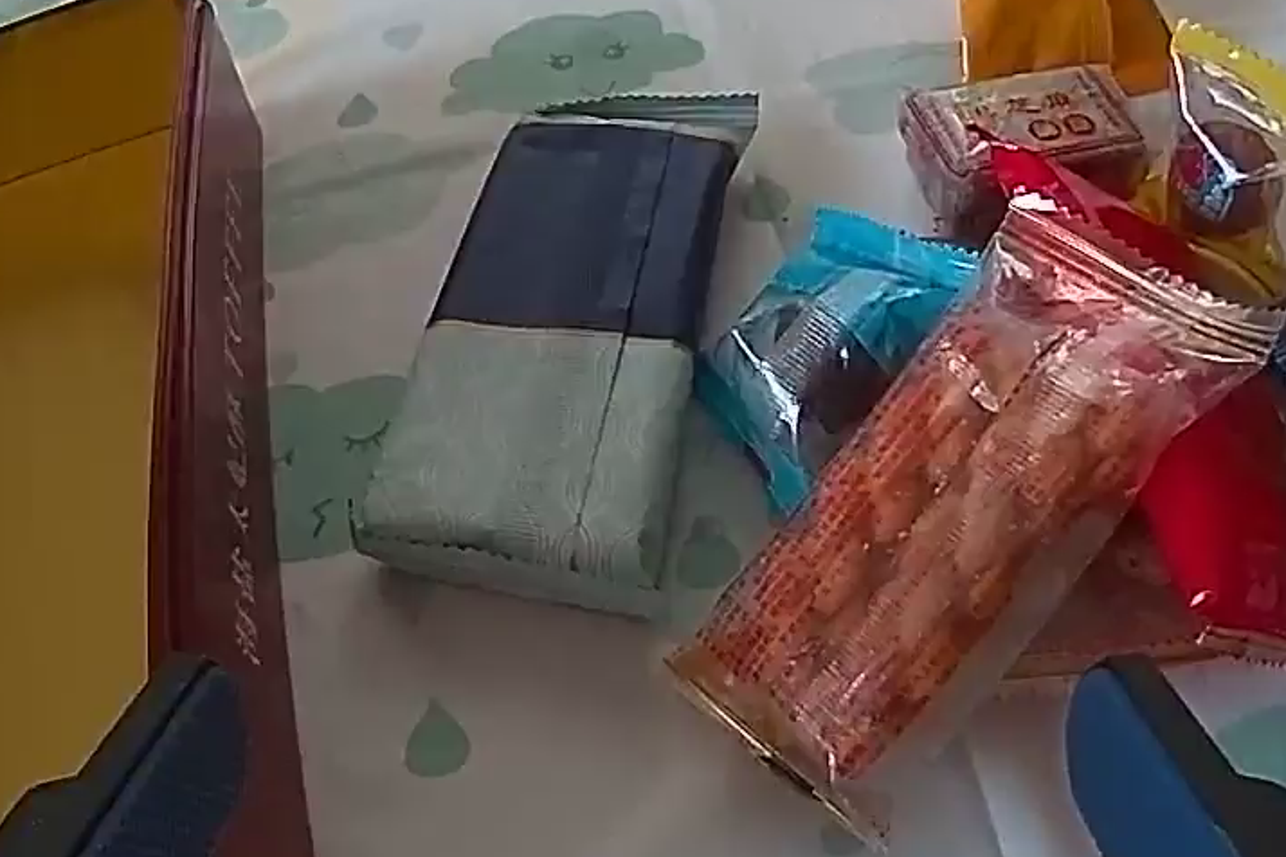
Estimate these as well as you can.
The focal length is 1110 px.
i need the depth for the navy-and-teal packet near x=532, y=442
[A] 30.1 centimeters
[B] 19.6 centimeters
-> [B] 19.6 centimeters
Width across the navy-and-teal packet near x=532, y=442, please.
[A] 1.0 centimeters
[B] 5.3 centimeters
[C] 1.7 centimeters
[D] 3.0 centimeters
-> [B] 5.3 centimeters
